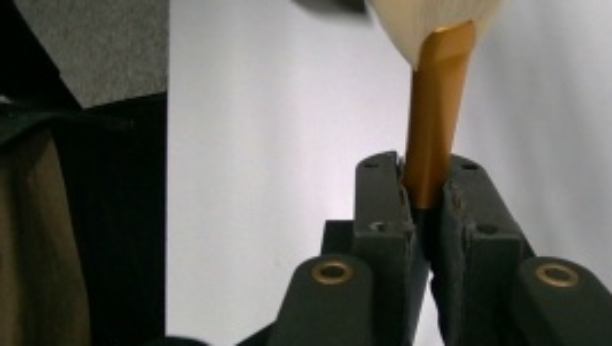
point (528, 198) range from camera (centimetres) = 19.0
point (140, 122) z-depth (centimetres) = 41.7
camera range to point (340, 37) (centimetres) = 23.6
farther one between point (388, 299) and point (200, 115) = point (200, 115)
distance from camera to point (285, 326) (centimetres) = 6.2
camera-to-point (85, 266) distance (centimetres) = 31.8
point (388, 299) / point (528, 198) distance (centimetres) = 13.6
